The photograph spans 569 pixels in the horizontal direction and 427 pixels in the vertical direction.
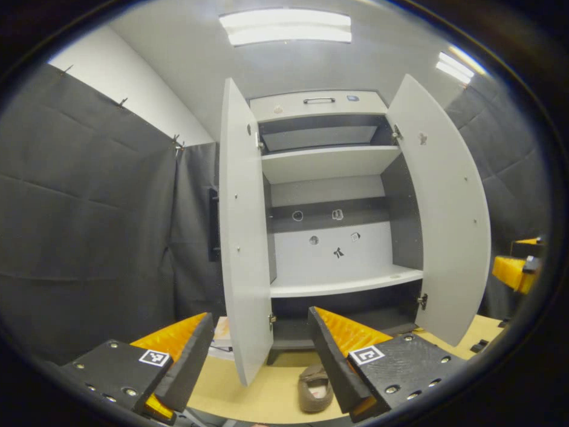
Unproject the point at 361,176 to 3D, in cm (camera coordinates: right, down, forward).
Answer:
(34.1, -17.8, 78.2)

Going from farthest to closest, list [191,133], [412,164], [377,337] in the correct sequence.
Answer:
[191,133] → [412,164] → [377,337]

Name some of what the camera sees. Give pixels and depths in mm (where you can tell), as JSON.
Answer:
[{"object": "brown shoe", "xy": [315, 388]}, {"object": "white shoe cabinet", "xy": [327, 162], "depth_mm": 652}]

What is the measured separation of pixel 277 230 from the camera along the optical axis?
780 millimetres

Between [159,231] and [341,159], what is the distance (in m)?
1.02

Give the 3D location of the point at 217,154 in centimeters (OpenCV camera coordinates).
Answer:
(-44.7, -46.7, 121.9)

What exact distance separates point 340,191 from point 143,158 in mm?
1106

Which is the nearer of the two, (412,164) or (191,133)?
(412,164)

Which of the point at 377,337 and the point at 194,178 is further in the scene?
the point at 194,178

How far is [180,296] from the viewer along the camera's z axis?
0.94m

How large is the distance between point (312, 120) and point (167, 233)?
1032mm

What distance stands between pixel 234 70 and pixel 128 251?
2.31 meters

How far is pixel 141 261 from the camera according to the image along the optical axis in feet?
2.50

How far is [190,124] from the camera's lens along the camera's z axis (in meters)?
1.90

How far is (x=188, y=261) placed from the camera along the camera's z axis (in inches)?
39.61

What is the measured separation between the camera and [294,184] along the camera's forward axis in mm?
811

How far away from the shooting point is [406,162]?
1.895 ft

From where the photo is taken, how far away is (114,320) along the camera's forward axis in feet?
1.58
